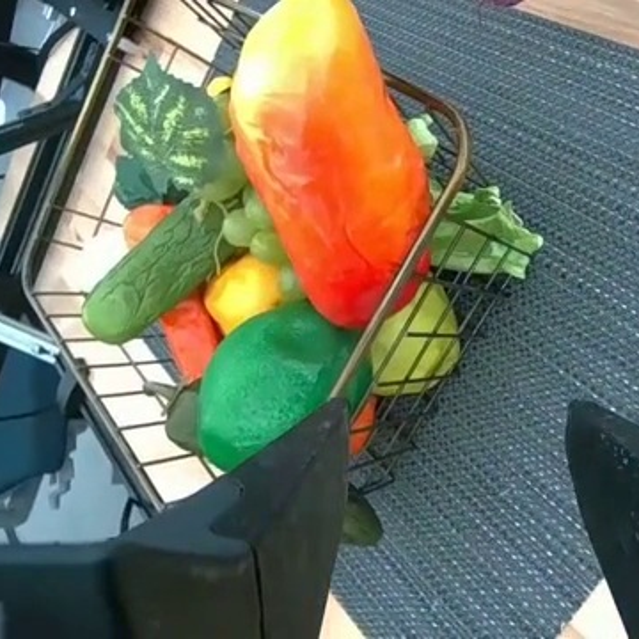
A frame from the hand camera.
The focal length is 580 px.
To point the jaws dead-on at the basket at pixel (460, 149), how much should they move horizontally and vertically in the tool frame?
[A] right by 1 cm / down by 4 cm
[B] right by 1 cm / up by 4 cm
[B]

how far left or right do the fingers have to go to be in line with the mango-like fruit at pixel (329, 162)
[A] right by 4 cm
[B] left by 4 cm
[B]

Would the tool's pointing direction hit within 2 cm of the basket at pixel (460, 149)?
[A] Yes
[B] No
[B]

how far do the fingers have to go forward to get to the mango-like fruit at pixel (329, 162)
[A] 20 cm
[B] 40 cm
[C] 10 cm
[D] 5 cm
[C]

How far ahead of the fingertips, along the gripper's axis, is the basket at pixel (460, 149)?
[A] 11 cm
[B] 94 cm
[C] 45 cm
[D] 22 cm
[A]

